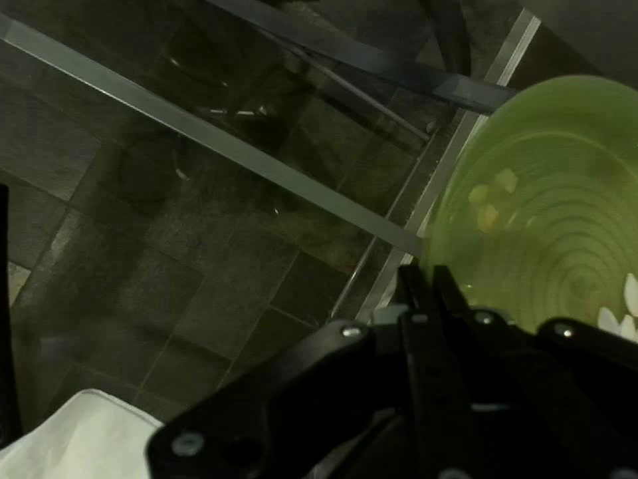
Point (21, 55) lies at roughly 31 cm from the camera.
The range from the camera to point (24, 408) is 34 cm.
In the real scene, point (262, 301) and point (151, 317) are separated by 26 cm, point to point.
Measured from the camera, point (151, 317) is 114 cm away.
Measured from the camera, the closer of point (262, 301) and point (63, 126) is point (63, 126).
